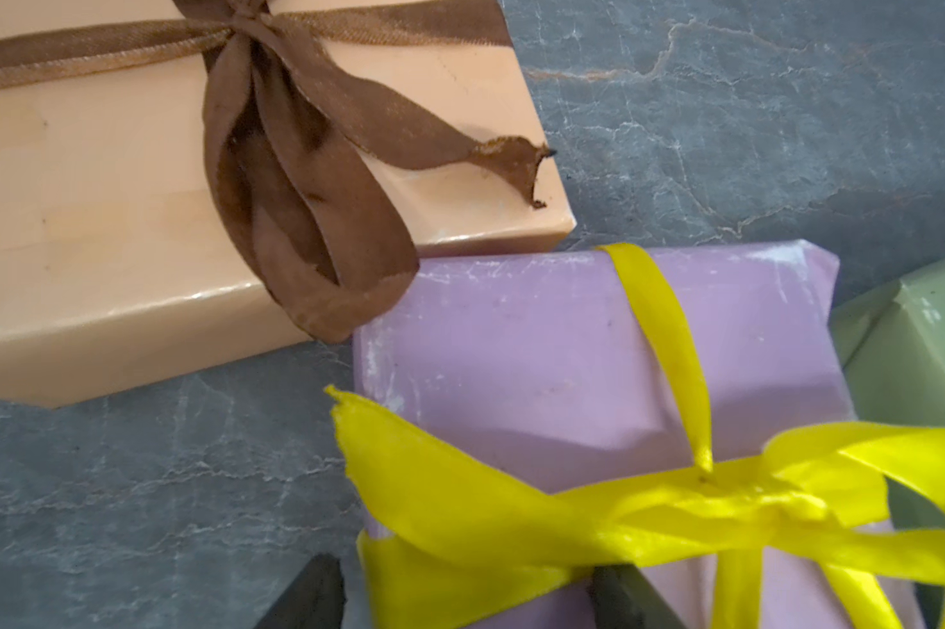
Question: Which is positioned closer to the gripper's fingertips, the tied brown bow at pixel <312, 221> or the tan box at pixel <60, 282>?
Answer: tied brown bow

Question: For the tied brown bow at pixel <312, 221>, the stationary target, which direction must the lilac gift box at pixel <509, 357> be moved horizontally in the image?
Answer: left

Question: Does pushing the gripper 12mm ahead make its fingertips overshoot the lilac gift box at pixel <509, 357>?
Answer: no

